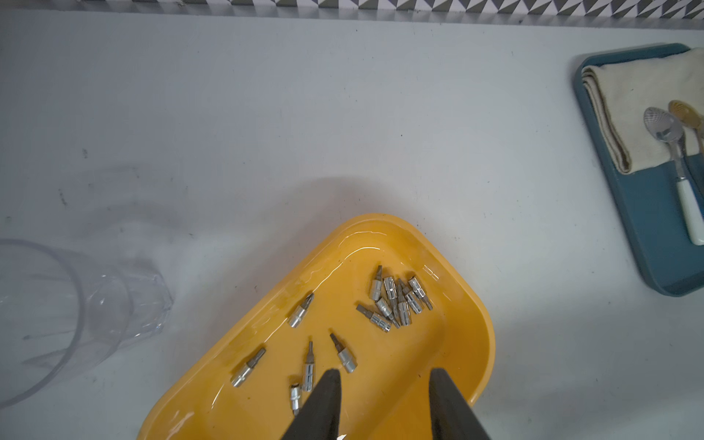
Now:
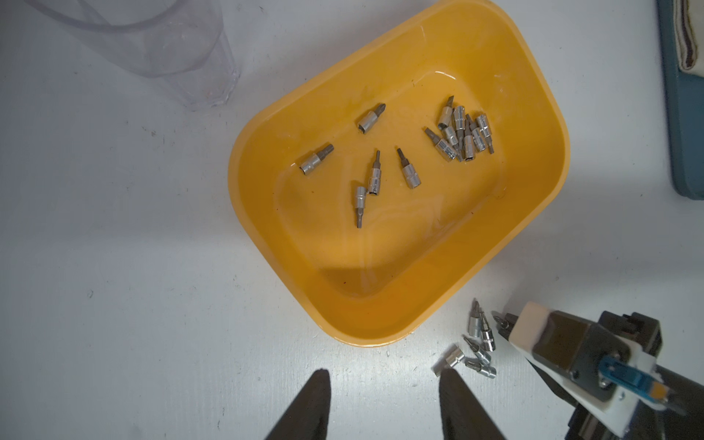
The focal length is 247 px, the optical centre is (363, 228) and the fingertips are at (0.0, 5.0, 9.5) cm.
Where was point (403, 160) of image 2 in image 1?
[337, 345]
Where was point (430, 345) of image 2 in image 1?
out of view
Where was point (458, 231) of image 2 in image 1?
[408, 398]
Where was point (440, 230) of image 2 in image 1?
[389, 399]
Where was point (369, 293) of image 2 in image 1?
out of view
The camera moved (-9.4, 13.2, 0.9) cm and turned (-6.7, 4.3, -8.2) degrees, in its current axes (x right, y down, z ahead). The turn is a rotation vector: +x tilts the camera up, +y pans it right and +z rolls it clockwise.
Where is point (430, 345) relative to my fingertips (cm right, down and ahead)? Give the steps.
In image 1: out of view, so can't triangulate
Estimated depth ≈ 25.1 cm
Right of the camera ≈ 6.8 cm
Down from the camera ≈ 11.2 cm
Offset = (right, down, depth) - fingertips = (6.8, 11.2, 25.1) - (0.0, 5.0, 9.5) = (6.8, 6.2, 15.6) cm
If I closed now, would that point be between the fingertips? no
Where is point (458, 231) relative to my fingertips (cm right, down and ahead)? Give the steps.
In image 1: (408, 398)
Lens distortion: small
Corrected for the turn = (408, 398) rotated by (6.7, -4.3, 8.2) degrees = (366, 360)
Shift in y = 360 - 231 = 129 px
Pixels from centre = 360 - 228 = 132 px
Depth = (focal length * move down - pixels from centre * move ahead) / shift = (247 * 13.2 - 132 * 0.9) / 129 = (3260.4 - 118.8) / 129 = 3141.6 / 129 = 24.4 cm
Right of the camera = (x - centre x) * depth / focal length = (458 - 363) * 24.4 / 247 = 9.4 cm
Down from the camera = (y - centre y) * depth / focal length = (231 - 228) * 24.4 / 247 = 0.3 cm
Offset = (right, down, depth) - fingertips = (9.4, 0.3, 24.4) - (0.0, 5.0, 9.5) = (9.4, -4.7, 14.9) cm
If I closed now, would that point be between the fingertips? no
